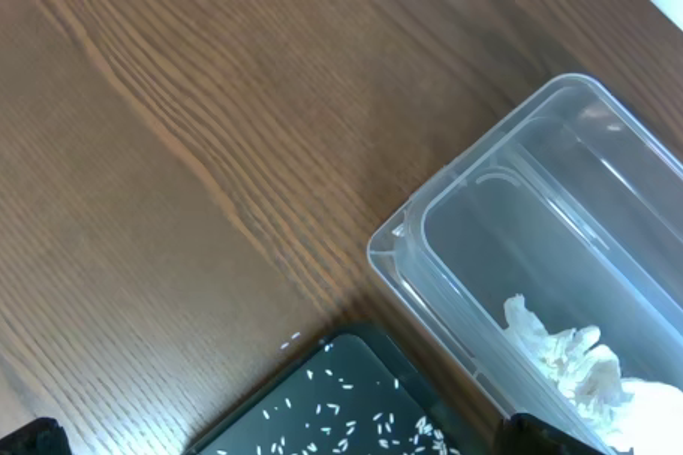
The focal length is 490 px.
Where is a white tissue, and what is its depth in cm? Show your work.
Position in the image: (637, 410)
Opposite edges: (605, 440), (654, 382)
Size in pixels = √((654 - 605)² + (440 - 382)²) = 76 px
Actual size ≈ 4.9 cm
Depth = focal length × actual size / size in pixels = 490 × 4.9 / 76 = 31.6 cm
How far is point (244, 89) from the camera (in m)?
0.371
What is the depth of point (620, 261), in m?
0.352
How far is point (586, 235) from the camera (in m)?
0.355
